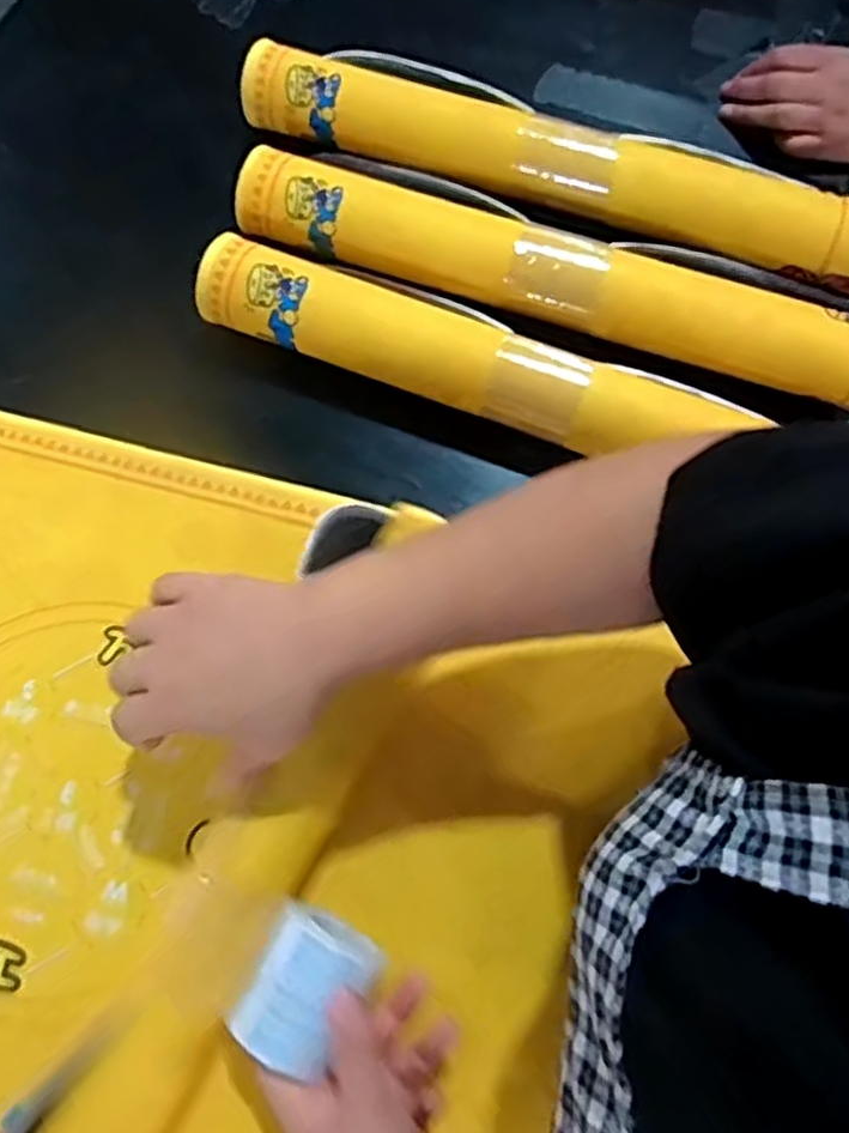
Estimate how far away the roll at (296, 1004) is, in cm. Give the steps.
Edges: (344, 922), (262, 1068)
True size ≈ 9.2 cm
Size in pixels = √((344 - 262)² + (1068 - 922)²) = 167 px
Focal length ≈ 840 px
Distance from the camera = focal length · true size / size in pixels = 840 · 9.2 / 167 = 46.3 cm
